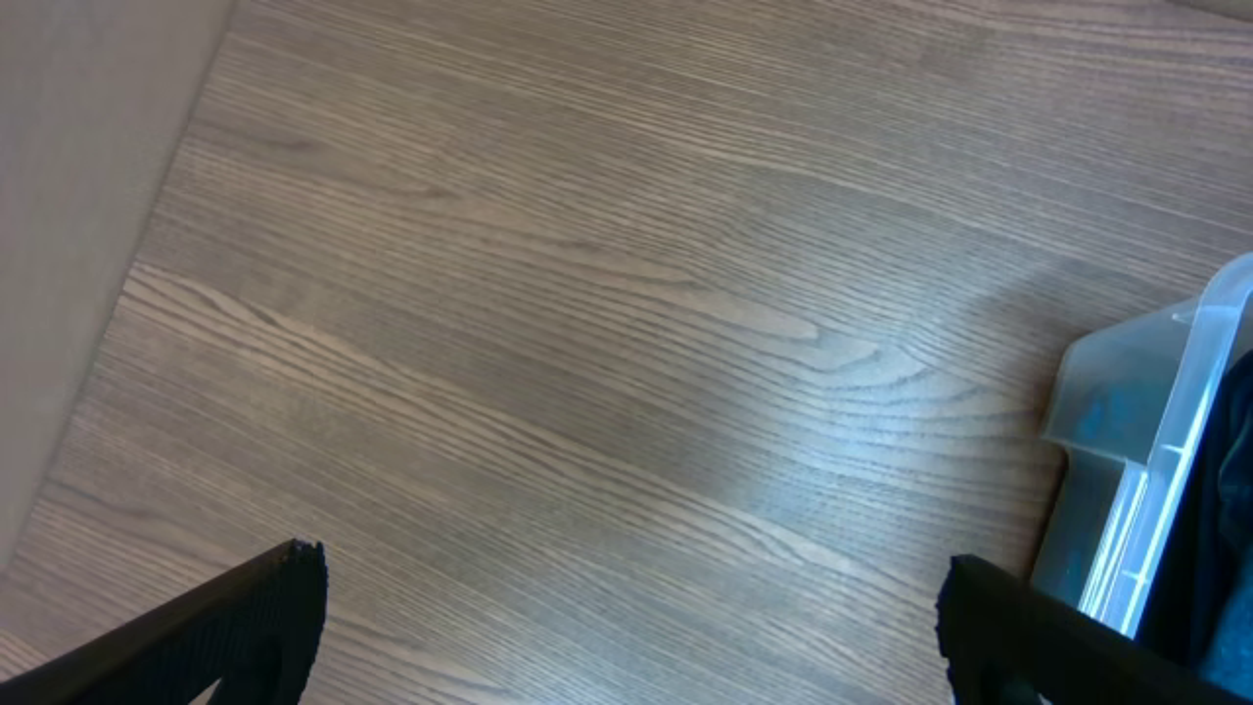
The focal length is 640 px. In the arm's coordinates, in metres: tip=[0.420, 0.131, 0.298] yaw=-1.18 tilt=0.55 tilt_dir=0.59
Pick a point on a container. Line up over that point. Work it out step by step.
Container: pixel (1142, 371)
Spot straight below the gripper: (685, 451)
Gap right in the picture ≈ 0.204 m
Gap up in the picture ≈ 0.045 m
Picture right, in the arm's axes = (cos(yaw), sin(yaw)) = (cos(-1.18), sin(-1.18)) = (0.381, -0.925)
Picture up, in the arm's axes = (-sin(yaw), cos(yaw)) = (0.925, 0.381)
Move = gap right * picture right + gap up * picture up = 0.204 * (0.381, -0.925) + 0.045 * (0.925, 0.381) = (0.119, -0.172) m
New position = tip + move = (0.420, 0.131) + (0.119, -0.172) = (0.539, -0.041) m
Length of the move = sqrt(0.119^2 + (-0.172)^2) = 0.209 m
Lined up before the move (within 0.02 m)? 0.209 >= 0.02, so no
